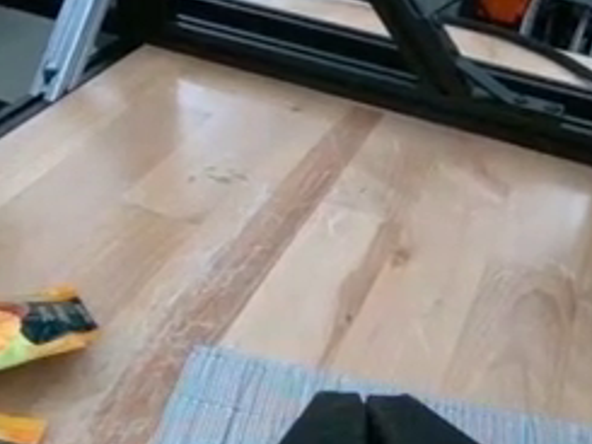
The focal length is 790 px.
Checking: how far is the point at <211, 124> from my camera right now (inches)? The z-distance from the camera to the point at <211, 124> is 19.3 in.
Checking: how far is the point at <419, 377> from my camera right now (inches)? The z-distance from the camera to the point at <419, 377> is 12.9 in.
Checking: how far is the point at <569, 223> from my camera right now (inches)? The z-distance from the camera to the point at <569, 223> is 17.4 in.
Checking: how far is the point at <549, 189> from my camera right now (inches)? The z-distance from the camera to the point at <549, 189> is 18.5 in.
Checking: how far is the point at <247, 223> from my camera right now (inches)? The z-distance from the camera to the point at <247, 223> is 16.1 in.
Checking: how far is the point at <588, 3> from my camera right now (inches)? The z-distance from the camera to the point at <588, 3> is 77.6 in.
